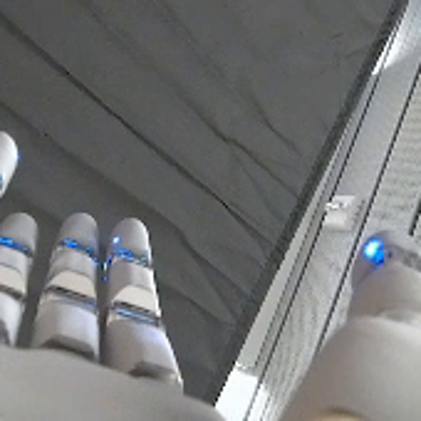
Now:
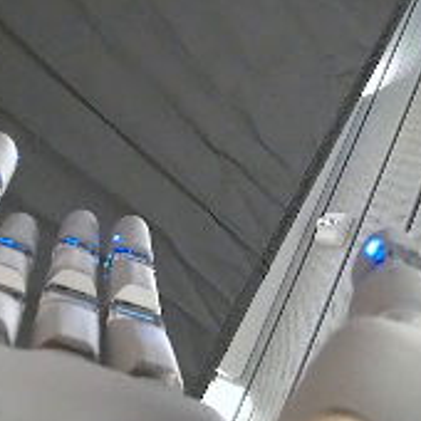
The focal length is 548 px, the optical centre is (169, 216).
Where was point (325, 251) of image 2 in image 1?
[338, 236]
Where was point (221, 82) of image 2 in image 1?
[228, 68]
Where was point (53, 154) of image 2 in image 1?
[59, 150]
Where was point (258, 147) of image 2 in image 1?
[268, 133]
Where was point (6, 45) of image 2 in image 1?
[5, 39]
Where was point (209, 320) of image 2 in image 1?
[224, 313]
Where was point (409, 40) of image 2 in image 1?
[413, 18]
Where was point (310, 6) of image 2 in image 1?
out of view
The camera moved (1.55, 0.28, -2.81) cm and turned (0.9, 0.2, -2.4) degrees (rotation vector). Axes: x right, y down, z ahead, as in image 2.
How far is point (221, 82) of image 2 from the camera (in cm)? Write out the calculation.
Same point in image 1: (228, 68)
Lens distortion: small, but non-square pixels can throw off triangulation
Estimated depth ≈ 97.0 cm
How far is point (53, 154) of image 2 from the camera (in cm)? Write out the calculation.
Same point in image 1: (59, 150)
Lens distortion: small, but non-square pixels can throw off triangulation
Estimated depth ≈ 81.4 cm
